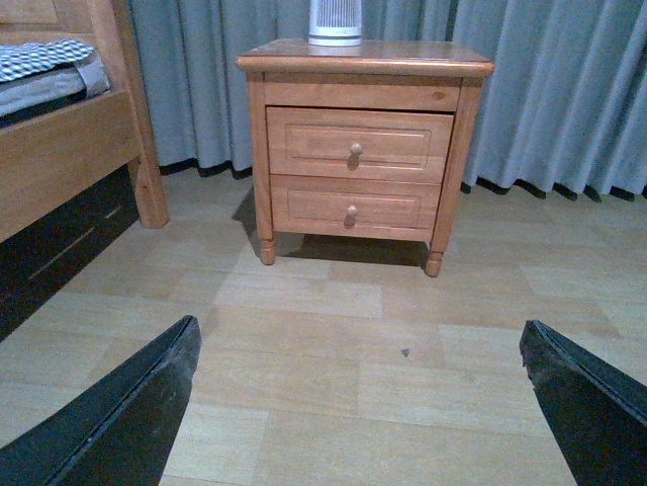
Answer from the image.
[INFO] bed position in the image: (x=60, y=153)
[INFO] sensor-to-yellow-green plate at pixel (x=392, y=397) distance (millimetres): Can't see any yellow-green plate
